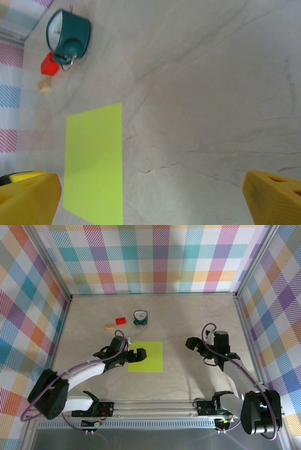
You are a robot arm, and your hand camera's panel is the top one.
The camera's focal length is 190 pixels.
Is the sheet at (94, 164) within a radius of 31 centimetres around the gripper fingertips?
Yes
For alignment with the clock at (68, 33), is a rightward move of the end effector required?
No
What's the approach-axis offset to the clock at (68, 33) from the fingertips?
29.3 centimetres
